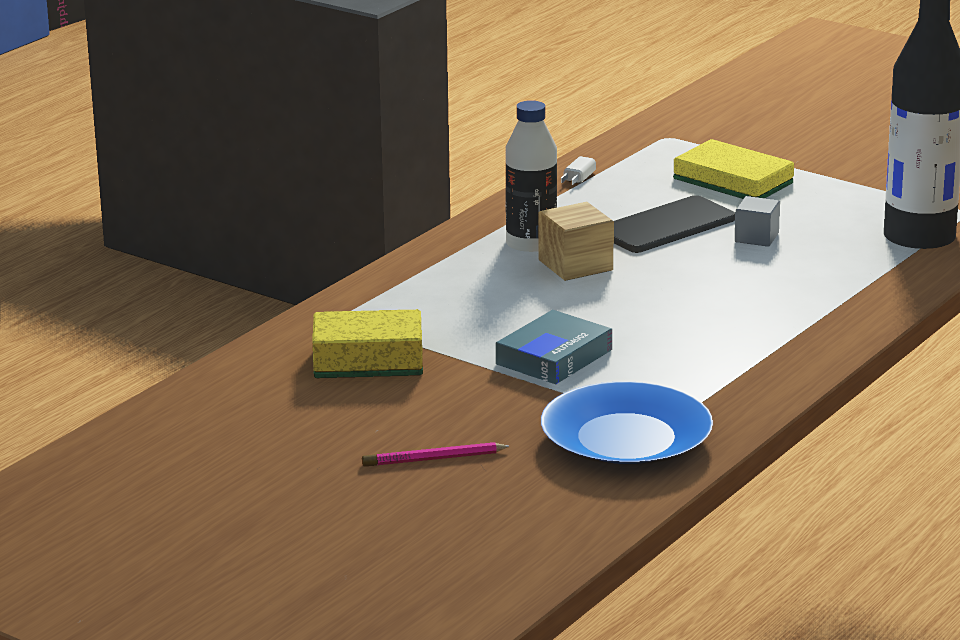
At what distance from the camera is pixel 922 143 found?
266.1cm

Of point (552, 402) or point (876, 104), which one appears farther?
point (876, 104)

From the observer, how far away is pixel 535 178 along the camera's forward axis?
268.1cm

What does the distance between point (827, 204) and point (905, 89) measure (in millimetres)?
212

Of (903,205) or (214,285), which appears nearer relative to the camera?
(903,205)

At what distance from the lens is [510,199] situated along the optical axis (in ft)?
8.87

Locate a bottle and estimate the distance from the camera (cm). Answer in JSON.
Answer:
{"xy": [529, 176], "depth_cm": 267.9}

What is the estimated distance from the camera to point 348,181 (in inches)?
155.35

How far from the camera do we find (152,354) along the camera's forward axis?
13.007 ft

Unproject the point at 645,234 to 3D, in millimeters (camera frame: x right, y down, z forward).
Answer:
(175, -90, 2733)

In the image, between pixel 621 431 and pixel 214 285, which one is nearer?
pixel 621 431

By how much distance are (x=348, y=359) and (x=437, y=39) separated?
1.55 m

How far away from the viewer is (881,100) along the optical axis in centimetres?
310.5

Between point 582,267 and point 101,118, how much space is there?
1747 millimetres

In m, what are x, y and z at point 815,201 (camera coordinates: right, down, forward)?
(0.367, -0.129, 2.828)

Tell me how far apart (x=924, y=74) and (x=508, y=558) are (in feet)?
2.56

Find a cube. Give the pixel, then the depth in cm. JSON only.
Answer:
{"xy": [757, 221], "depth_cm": 271.2}

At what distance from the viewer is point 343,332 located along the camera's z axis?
2.46 m

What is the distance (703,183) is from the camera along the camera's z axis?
286.5 centimetres
